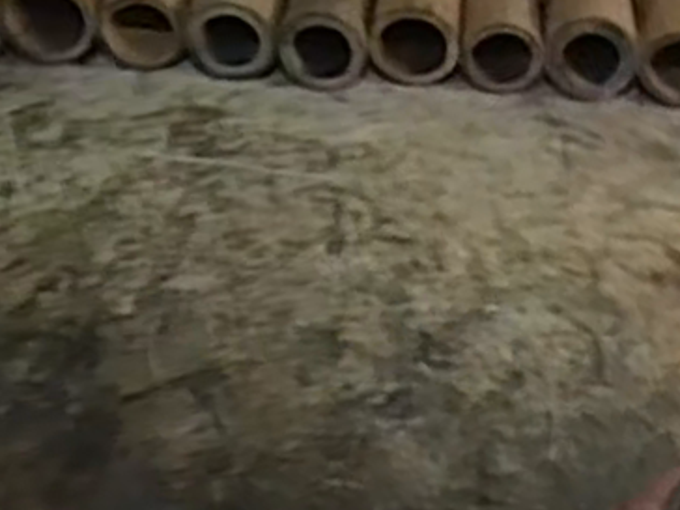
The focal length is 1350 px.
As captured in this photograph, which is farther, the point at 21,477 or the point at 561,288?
the point at 561,288

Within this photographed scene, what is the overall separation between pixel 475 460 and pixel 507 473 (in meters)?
0.02

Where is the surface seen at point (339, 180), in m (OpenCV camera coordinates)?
(0.000, -0.043, 0.771)

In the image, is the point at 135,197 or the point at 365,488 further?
the point at 135,197

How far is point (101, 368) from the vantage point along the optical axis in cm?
67.0

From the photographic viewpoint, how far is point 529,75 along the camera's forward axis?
2.748 feet

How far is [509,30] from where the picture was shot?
814 mm

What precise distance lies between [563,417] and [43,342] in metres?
0.26

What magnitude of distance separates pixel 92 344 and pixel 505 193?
0.816ft

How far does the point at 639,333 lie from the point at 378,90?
0.25 meters

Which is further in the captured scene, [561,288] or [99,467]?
[561,288]

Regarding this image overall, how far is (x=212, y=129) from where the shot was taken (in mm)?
807

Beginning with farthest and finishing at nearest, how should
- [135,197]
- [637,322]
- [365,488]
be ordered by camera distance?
[135,197] > [637,322] > [365,488]

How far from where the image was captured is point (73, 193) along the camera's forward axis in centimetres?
76.7

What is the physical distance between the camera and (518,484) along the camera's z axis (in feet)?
2.00

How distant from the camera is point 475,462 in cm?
62.2

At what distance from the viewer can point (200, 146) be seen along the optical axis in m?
0.80

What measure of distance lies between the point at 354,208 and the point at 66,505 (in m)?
0.24

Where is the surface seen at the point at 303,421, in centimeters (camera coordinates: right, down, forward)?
(-1.7, 7.9, 64.4)

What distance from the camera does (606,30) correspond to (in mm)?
801

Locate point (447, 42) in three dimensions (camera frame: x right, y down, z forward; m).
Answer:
(0.066, -0.130, 0.821)

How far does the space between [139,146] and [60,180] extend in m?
0.05

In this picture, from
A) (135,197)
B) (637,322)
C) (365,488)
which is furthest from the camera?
(135,197)
